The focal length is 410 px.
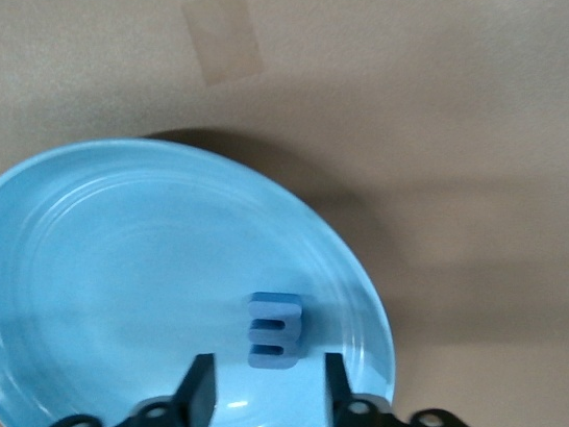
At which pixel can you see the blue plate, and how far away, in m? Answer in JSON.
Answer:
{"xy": [115, 270], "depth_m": 0.186}

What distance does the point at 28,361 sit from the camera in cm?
20.2

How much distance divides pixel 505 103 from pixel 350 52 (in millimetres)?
59

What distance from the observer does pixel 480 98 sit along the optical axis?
145 millimetres

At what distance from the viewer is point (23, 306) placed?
0.19m

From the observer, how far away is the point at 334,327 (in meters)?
0.18

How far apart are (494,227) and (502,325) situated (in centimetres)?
4.7

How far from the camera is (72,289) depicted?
0.630 ft

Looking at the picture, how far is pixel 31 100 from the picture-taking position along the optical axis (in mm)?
170

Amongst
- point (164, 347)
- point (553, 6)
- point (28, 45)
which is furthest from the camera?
point (164, 347)

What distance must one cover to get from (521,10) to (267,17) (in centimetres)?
8.7

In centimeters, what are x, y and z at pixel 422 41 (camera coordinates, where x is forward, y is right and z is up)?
(14.2, 4.9, 6.1)

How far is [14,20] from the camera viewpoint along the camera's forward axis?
16.0cm

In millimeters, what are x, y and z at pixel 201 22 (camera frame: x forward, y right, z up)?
(150, -30, 70)

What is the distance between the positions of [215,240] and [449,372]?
0.12 m

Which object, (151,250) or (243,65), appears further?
(151,250)

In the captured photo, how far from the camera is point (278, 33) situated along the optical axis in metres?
0.15

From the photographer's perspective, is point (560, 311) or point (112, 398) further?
point (112, 398)
